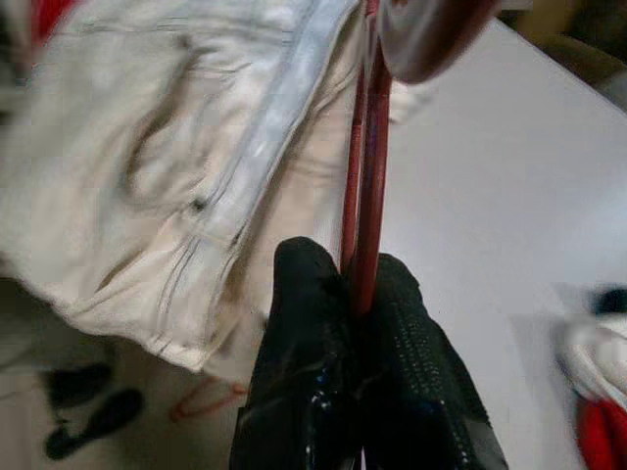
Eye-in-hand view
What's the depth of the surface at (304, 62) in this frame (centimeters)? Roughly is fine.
Approx. 24 cm
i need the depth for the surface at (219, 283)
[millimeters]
Approx. 220 mm
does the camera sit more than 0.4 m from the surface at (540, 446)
No
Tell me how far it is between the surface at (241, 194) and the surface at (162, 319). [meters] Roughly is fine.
Approx. 0.08 m
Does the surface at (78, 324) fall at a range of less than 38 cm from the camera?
Yes
